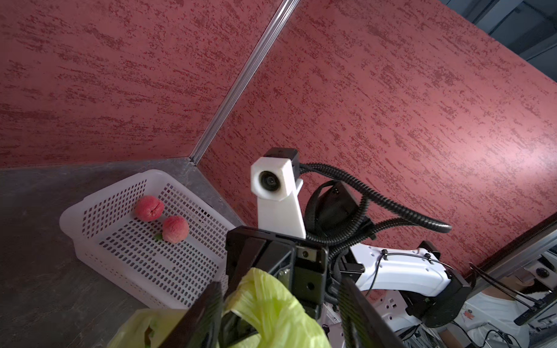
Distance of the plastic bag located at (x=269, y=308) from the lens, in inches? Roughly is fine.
5 in.
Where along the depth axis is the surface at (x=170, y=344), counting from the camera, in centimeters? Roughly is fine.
6 cm.
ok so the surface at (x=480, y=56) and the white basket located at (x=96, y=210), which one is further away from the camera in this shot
The surface at (x=480, y=56).
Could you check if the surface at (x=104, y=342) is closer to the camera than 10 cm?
No.
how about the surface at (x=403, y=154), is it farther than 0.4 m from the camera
Yes.
